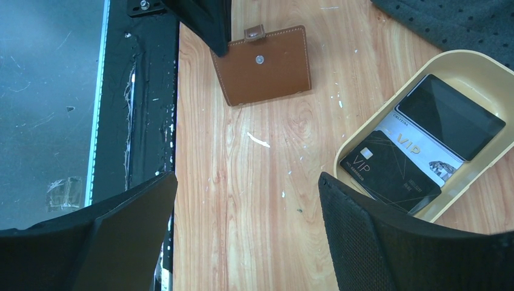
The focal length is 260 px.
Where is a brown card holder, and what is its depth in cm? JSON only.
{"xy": [263, 70], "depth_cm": 28.9}
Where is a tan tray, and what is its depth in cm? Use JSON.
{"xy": [466, 69], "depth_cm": 26.5}
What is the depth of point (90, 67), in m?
0.397
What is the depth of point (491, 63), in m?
0.244
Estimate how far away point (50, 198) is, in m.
0.363
